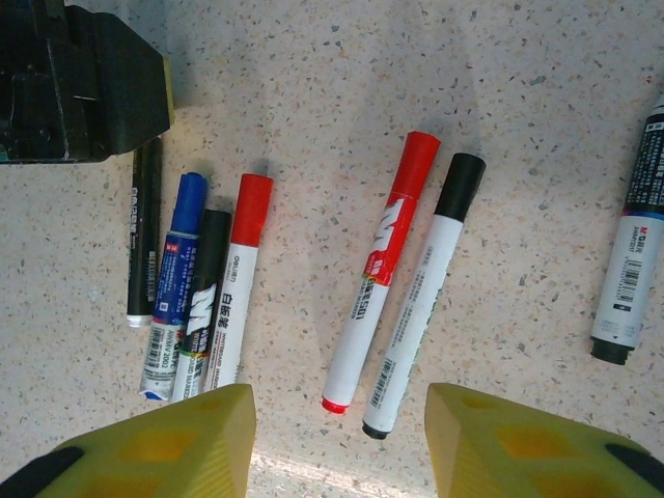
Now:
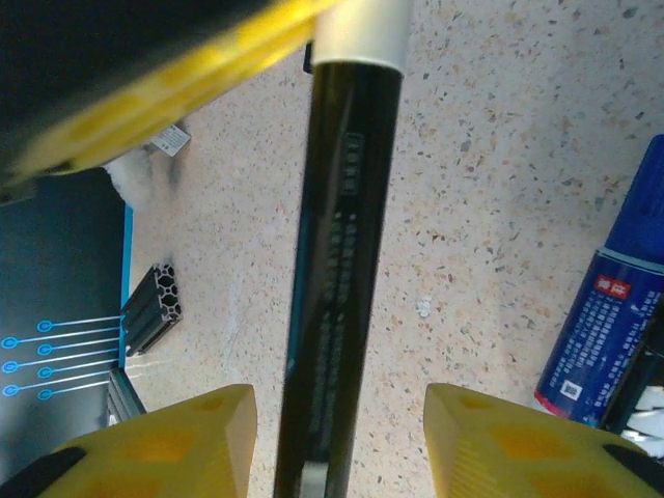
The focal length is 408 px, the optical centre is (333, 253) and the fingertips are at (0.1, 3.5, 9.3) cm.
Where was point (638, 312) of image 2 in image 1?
[185, 258]
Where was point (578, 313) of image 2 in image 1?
[162, 265]
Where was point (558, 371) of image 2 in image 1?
[157, 299]
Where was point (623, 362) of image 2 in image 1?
[185, 286]
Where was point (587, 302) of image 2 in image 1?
[164, 258]
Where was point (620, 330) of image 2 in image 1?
[179, 268]
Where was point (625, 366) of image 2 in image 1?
[188, 288]
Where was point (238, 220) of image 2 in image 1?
out of view
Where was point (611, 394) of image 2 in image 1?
[184, 304]
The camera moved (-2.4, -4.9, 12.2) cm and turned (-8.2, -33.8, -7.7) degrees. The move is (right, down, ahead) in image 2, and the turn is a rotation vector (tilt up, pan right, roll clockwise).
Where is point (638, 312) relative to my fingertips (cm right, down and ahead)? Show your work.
In image 1: (185, 258)
Lens distortion: small
Without the rotation = (185, 258) rotated by (8.2, 33.8, 7.7) degrees = (438, 195)
Shift in x = 438 - 638 = -200 px
Pixels from centre = 438 - 333 = 105 px
Depth = (focal length × move right - pixels from centre × move ahead) / shift = (408 × (-2.4) - 105 × 12.2) / (-200) = (-979.2 - 1281) / (-200) = -2260.2 / (-200) = 11.3 cm
Right of the camera ≈ 8.6 cm
Down from the camera ≈ 1.7 cm
Offset = (right, down, depth) - fingertips = (8.6, 1.7, 11.3) - (0.1, 3.5, 9.3) = (8.5, -1.8, 2.0) cm
Is that point where the fingertips would close? no
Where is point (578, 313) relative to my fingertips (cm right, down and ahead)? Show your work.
In image 1: (162, 265)
Lens distortion: small
Without the rotation = (162, 265) rotated by (8.2, 33.8, 7.7) degrees = (416, 200)
Shift in x = 416 - 578 = -162 px
Pixels from centre = 416 - 333 = 83 px
Depth = (focal length × move right - pixels from centre × move ahead) / shift = (408 × (-2.4) - 83 × 12.2) / (-162) = (-979.2 - 1012.6) / (-162) = -1991.8 / (-162) = 12.3 cm
Right of the camera = (x - centre x) × depth / focal length = (578 - 333) × 12.3 / 408 = 7.4 cm
Down from the camera = (y - centre y) × depth / focal length = (313 - 253) × 12.3 / 408 = 1.8 cm
Offset = (right, down, depth) - fingertips = (7.4, 1.8, 12.3) - (0.1, 3.5, 9.3) = (7.3, -1.7, 3.0) cm
Is that point where the fingertips would close? no
